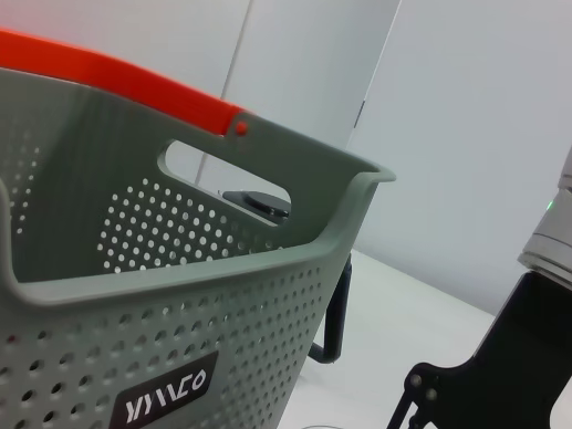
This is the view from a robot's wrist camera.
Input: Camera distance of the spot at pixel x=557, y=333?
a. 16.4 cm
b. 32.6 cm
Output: b. 32.6 cm
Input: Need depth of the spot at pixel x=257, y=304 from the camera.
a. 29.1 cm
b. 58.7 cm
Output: a. 29.1 cm
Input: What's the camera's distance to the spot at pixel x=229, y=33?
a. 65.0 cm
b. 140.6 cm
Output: a. 65.0 cm
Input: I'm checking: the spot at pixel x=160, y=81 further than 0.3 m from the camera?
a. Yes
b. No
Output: a. Yes
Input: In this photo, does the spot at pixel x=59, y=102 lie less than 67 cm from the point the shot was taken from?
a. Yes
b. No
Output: a. Yes
